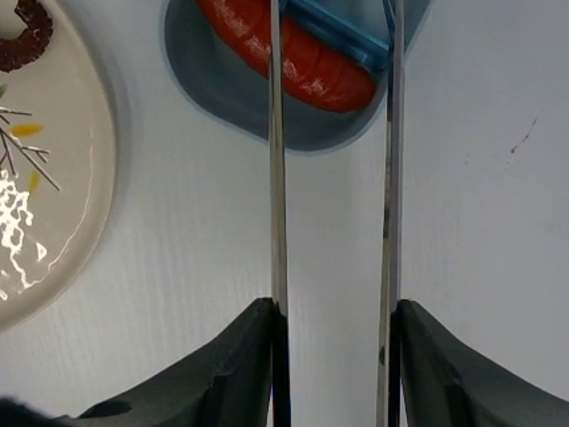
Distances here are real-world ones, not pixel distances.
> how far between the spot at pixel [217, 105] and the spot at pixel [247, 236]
~7.6 centimeters
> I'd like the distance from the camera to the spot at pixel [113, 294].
29.1 centimeters or so.
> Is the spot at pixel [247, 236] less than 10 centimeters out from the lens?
Nope.
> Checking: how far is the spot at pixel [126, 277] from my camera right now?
Looks like 28.9 centimeters.
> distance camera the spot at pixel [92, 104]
It's about 26.1 centimeters away.
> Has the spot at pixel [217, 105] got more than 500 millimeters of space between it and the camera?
Nope.
